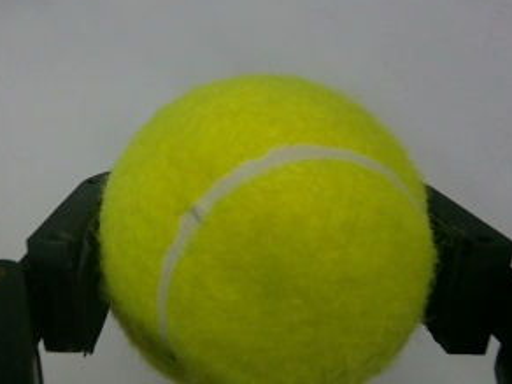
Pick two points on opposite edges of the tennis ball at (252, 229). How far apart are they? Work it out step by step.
True size ≈ 5.9 cm
Edge pixels: (99, 229), (428, 229)
Size in the image = 428 - 99 = 329 px
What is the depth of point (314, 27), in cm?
21.9
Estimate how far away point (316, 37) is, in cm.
21.6
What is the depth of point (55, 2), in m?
0.237
